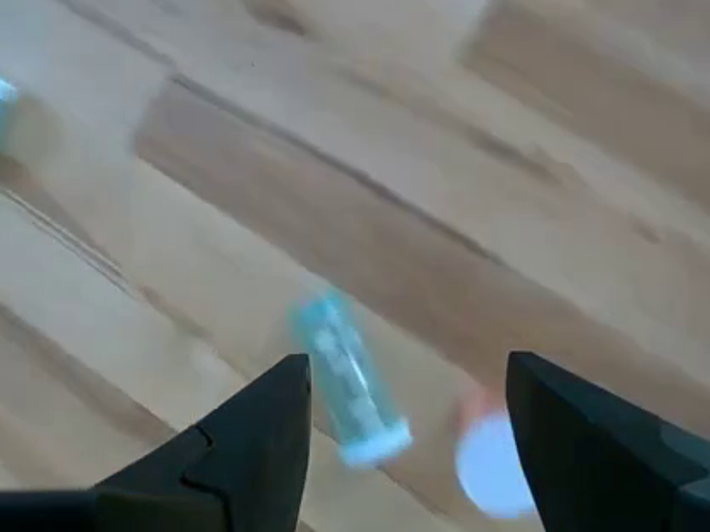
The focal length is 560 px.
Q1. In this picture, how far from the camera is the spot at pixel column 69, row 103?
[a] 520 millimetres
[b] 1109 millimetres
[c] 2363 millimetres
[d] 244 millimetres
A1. d

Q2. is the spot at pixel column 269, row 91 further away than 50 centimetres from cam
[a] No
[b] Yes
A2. a

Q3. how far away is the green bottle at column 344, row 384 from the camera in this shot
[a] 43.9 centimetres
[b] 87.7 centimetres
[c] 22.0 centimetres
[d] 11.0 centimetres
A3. c

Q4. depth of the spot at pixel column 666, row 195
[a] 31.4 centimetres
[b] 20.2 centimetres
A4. b

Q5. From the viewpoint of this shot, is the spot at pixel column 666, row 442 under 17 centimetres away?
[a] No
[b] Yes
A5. b

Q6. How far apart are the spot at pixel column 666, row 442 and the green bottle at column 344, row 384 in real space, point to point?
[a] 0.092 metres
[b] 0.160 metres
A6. b

